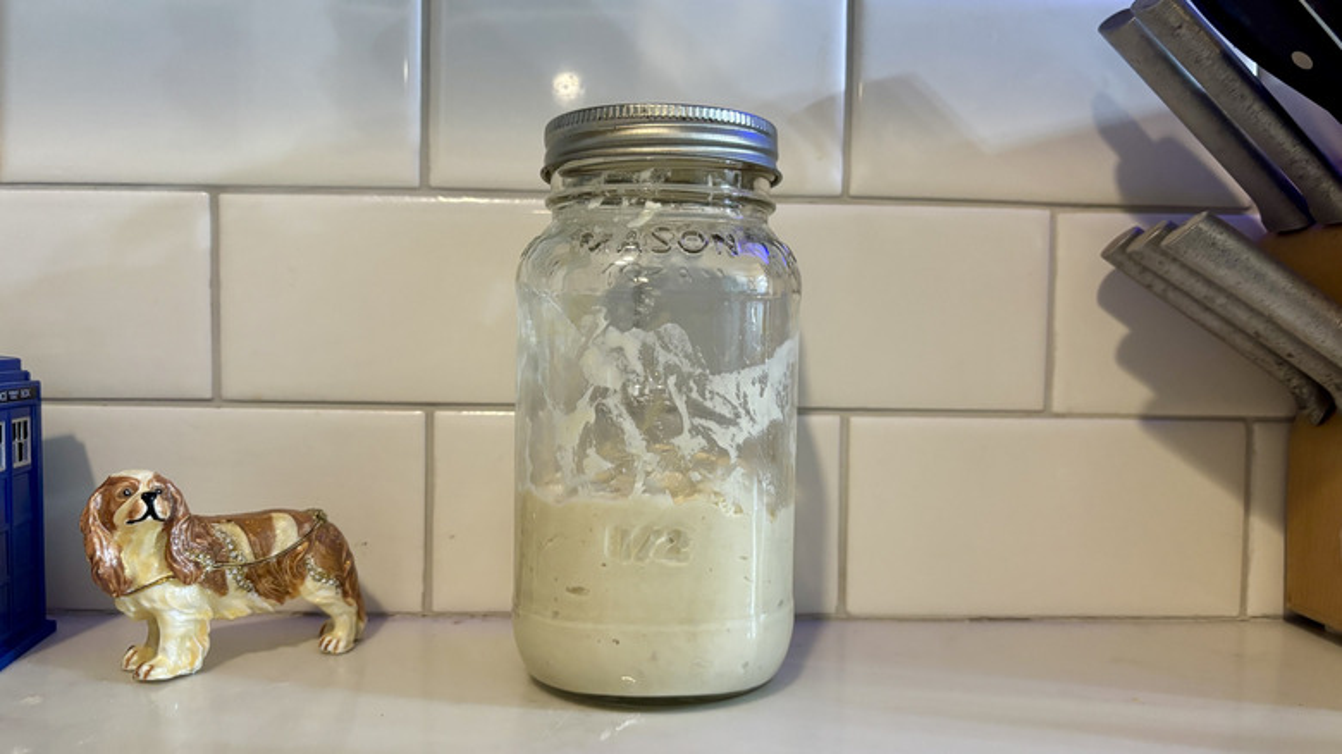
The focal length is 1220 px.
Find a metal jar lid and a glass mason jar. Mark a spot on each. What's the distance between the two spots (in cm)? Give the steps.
Metal jar lid: pixel (661, 135), depth ≈ 35.6 cm
Glass mason jar: pixel (658, 410), depth ≈ 37.2 cm
Difference across the image ≈ 8.1 cm
Depth difference = 37.2 − 35.6 = 1.6 cm
Total distance = √(difference across the image² + depth difference²) = √(8.1² + 1.6²) = 8.3 cm
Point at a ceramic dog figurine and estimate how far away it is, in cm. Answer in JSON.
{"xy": [210, 568], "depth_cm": 38.6}
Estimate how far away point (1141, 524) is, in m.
0.472
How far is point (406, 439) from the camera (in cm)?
45.5
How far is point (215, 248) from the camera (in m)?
0.450
